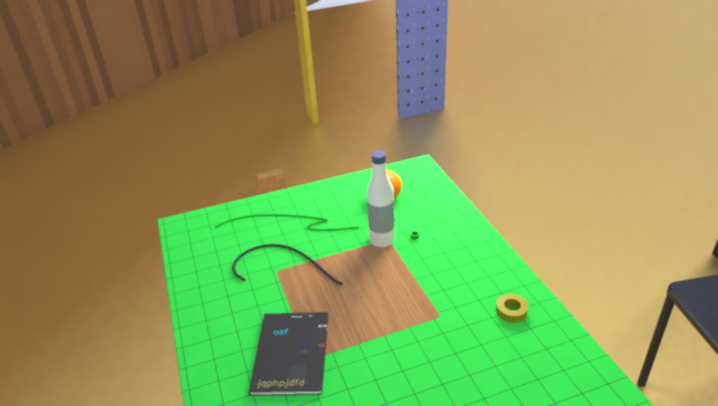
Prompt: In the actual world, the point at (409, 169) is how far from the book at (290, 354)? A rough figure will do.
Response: around 2ft

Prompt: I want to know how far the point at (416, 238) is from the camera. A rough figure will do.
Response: around 5ft

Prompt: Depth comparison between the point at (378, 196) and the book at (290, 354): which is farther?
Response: the point at (378, 196)

